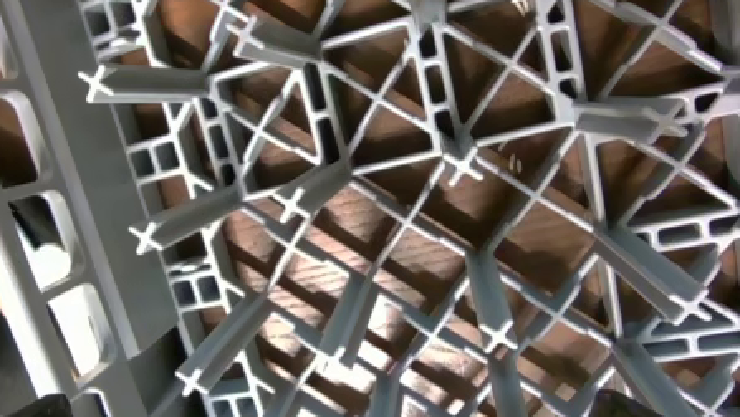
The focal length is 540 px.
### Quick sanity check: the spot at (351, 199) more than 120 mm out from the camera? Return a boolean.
true

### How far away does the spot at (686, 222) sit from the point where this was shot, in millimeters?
approx. 228 mm

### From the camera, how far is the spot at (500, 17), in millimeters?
approx. 232 mm

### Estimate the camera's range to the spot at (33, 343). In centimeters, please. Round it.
approx. 18 cm

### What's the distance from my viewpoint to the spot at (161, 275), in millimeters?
approx. 258 mm

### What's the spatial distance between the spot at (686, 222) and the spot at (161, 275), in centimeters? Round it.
approx. 24 cm

